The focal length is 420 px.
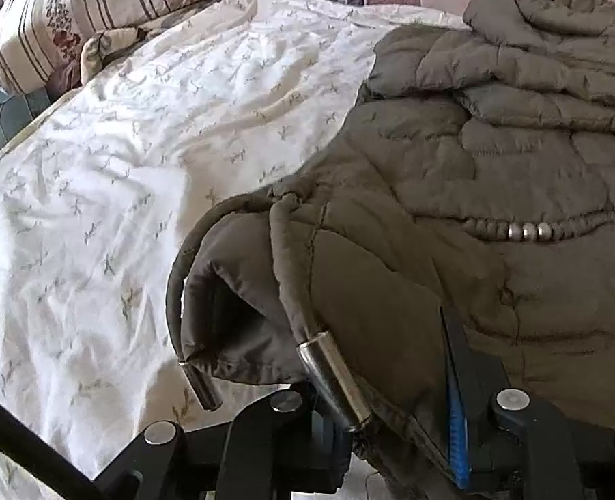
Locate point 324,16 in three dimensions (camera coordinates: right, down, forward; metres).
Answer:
(0.014, -0.398, 0.645)

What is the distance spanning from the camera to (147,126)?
445 millimetres

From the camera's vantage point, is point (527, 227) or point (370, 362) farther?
point (527, 227)

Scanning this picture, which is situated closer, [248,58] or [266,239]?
[266,239]

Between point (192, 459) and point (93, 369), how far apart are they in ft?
0.544

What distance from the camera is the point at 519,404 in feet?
0.247

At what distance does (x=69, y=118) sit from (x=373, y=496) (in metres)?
0.603

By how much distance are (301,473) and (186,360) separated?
0.047 m

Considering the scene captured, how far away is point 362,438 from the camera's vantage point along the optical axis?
0.088 meters

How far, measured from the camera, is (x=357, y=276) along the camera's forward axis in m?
0.110

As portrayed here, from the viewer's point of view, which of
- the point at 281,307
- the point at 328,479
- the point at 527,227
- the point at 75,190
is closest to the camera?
the point at 328,479

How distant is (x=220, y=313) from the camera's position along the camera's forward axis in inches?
4.34

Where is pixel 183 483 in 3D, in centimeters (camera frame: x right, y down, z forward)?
(-2.7, 4.6, 7.3)

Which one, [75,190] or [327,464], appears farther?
[75,190]

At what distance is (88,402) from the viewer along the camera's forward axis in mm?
190

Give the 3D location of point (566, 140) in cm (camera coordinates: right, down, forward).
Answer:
(19.7, -8.4, 27.2)

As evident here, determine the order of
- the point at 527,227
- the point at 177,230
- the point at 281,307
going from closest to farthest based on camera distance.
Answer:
the point at 281,307, the point at 527,227, the point at 177,230

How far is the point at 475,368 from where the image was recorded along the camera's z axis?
0.091m

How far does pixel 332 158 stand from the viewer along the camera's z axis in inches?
10.81

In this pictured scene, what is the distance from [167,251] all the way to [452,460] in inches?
9.12

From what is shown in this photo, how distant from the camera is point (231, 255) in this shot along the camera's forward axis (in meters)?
0.107

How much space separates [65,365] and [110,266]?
8.6 centimetres

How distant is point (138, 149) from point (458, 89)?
31.9 centimetres
